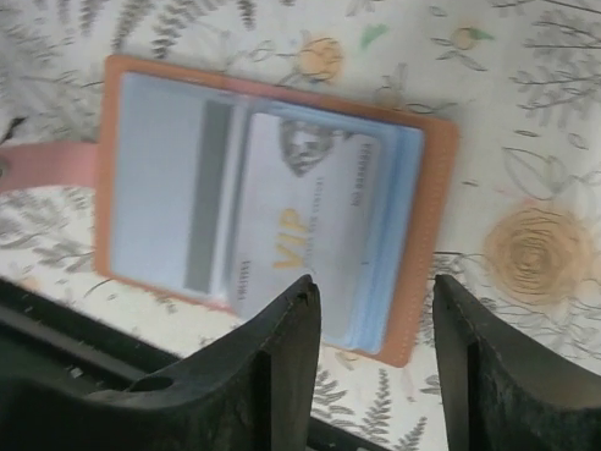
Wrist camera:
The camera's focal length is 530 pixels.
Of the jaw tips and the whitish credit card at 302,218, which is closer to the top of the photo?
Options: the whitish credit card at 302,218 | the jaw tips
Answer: the whitish credit card at 302,218
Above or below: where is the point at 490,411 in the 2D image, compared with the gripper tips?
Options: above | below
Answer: below
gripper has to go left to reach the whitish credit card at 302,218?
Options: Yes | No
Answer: Yes
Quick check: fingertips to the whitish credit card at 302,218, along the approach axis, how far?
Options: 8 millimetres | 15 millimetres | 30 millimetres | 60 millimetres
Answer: 60 millimetres
